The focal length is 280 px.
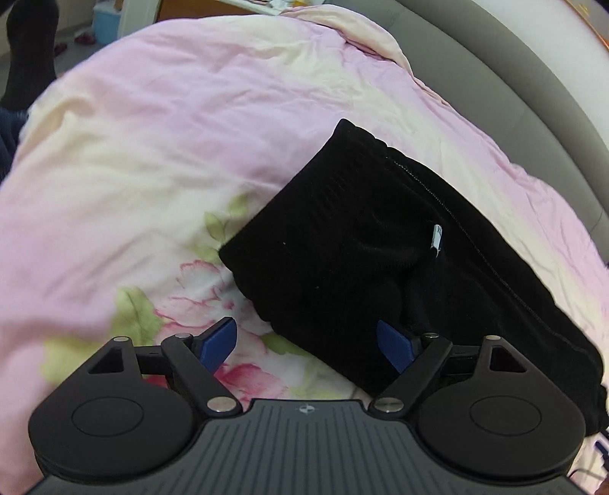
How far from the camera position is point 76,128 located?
0.539 feet

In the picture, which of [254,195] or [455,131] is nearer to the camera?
[254,195]

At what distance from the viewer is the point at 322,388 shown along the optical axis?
0.17 meters

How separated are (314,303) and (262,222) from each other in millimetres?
57

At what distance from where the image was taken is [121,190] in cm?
16.4

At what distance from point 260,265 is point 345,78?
48.5 centimetres

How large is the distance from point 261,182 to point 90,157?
0.491 ft

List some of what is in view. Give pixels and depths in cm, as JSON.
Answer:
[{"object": "pink floral quilt", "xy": [151, 134], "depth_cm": 20.5}]

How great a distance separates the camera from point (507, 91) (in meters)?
0.81

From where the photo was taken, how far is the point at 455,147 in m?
0.55

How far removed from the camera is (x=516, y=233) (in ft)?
1.58

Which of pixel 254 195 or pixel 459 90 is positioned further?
pixel 459 90

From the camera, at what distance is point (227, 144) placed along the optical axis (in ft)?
0.80

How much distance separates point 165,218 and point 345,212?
11.9 cm

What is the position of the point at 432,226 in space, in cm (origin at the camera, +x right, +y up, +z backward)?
(11.1, 2.6, -22.8)

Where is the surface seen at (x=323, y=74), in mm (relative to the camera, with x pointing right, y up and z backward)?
(35, 336, -451)

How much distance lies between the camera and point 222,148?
0.24 meters

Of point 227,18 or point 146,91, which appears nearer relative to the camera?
point 146,91
